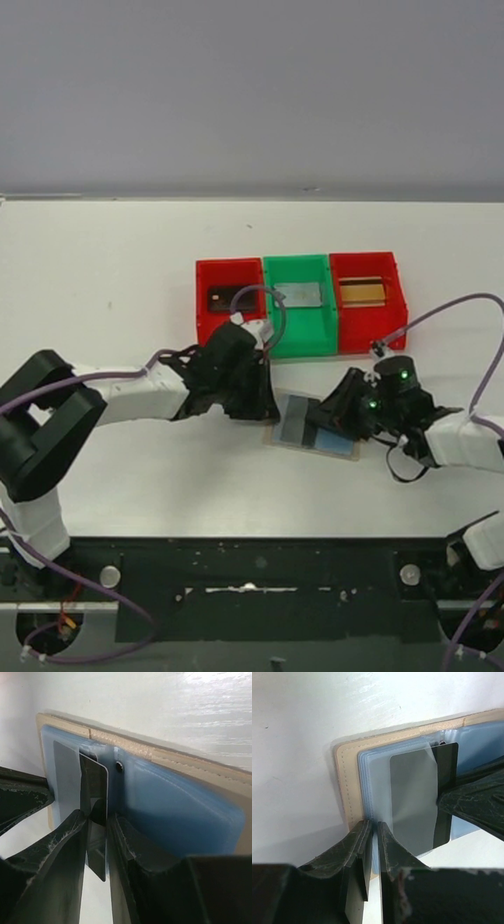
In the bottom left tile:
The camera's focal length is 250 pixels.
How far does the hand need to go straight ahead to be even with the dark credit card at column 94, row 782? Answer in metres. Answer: 0.013 m
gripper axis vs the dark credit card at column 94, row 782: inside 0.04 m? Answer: yep
